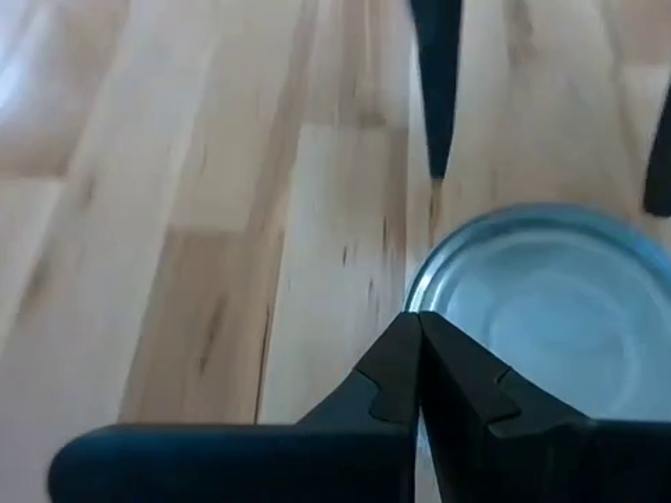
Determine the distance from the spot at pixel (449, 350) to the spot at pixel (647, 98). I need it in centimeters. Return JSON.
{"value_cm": 17.3}

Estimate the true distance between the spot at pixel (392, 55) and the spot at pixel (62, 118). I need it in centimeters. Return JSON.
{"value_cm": 14.0}

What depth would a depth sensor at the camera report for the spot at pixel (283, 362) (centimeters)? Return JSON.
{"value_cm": 14.8}

